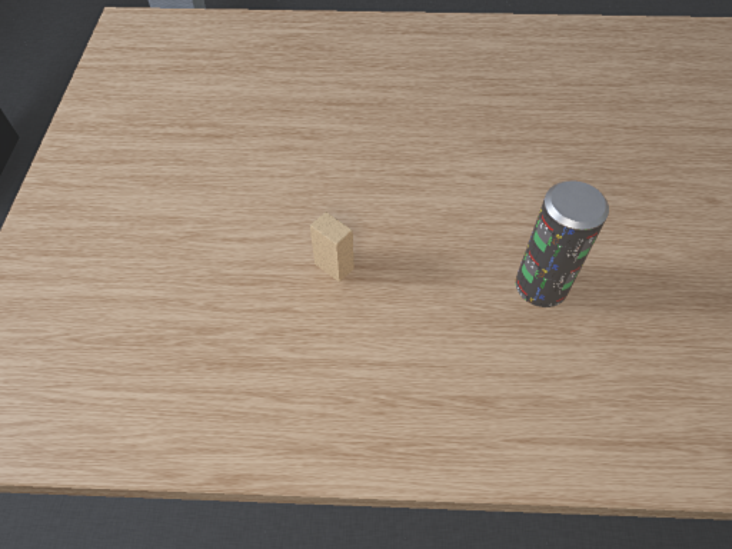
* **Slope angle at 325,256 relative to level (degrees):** 90
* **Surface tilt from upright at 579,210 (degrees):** 90
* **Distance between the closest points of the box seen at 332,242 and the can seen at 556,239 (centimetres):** 16.5
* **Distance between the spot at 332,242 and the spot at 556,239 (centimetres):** 20.1
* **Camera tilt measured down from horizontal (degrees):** 56
